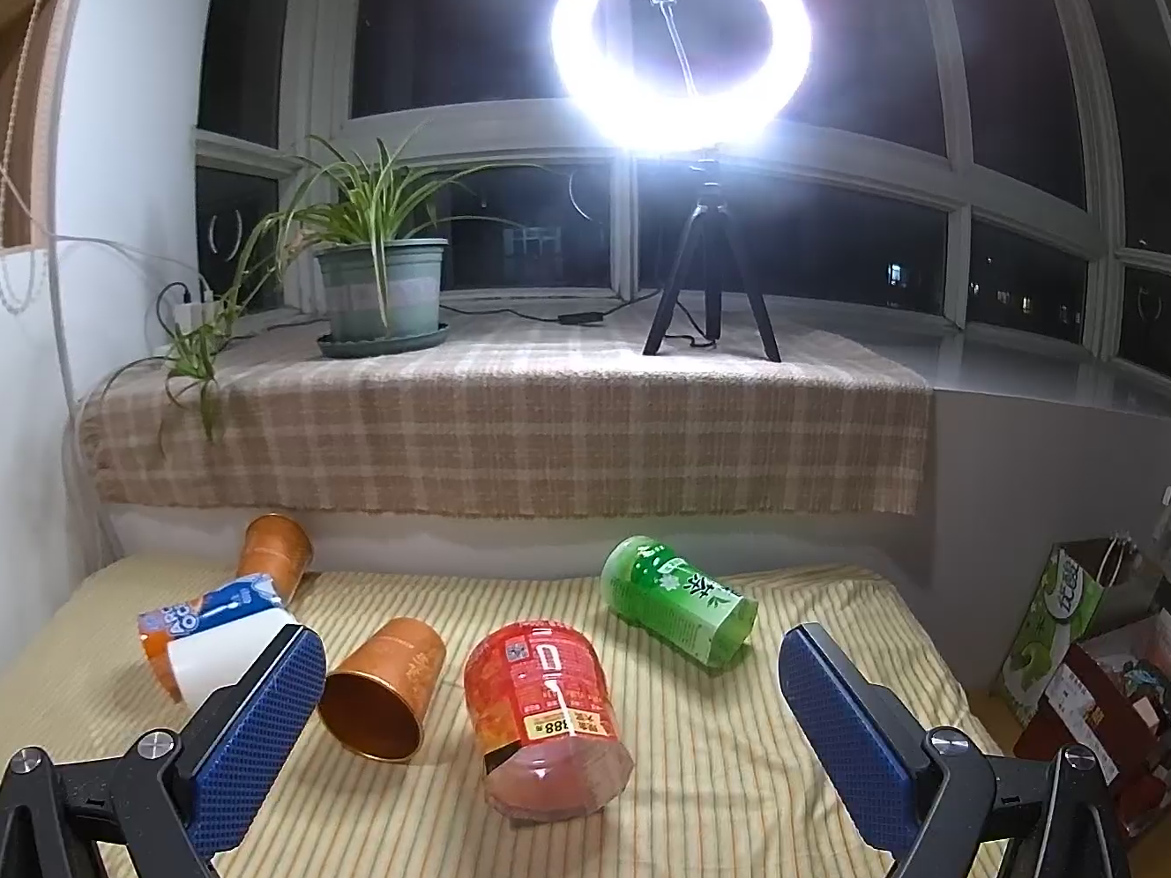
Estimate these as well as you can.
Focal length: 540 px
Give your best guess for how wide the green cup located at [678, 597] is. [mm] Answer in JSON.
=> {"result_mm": 62}
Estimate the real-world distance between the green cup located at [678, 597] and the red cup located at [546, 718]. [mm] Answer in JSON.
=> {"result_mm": 168}
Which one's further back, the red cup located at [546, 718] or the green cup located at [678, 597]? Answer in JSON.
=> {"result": "green cup"}
